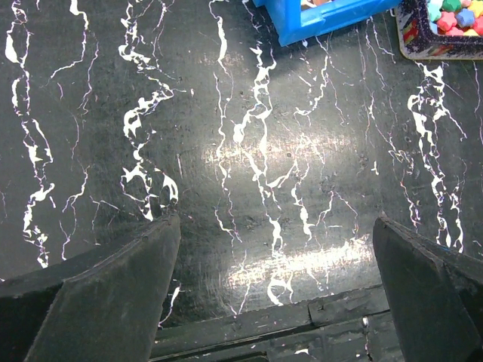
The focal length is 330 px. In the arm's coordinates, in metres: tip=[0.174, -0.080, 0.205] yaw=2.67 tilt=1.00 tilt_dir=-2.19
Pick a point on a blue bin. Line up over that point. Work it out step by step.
Blue bin: at (300, 24)
Where the gripper would land: (234, 220)
Offset right in the image ≈ 0.052 m
Offset up in the image ≈ 0.186 m
Image right, in the arm's axes = (cos(yaw), sin(yaw)) = (cos(2.67), sin(2.67)) = (-0.891, 0.454)
Image up, in the arm's axes = (-sin(yaw), cos(yaw)) = (-0.454, -0.891)
Move = offset right · image right + offset up · image up = 0.052 · (-0.891, 0.454) + 0.186 · (-0.454, -0.891) = (-0.131, -0.142) m
Target = tip + move = (0.174, -0.080) + (-0.131, -0.142) = (0.043, -0.222) m
Distance to move = √((-0.131)² + (-0.142)²) = 0.193 m
Lined up to begin with (within 0.02 m)? 0.193 ≥ 0.02, so no
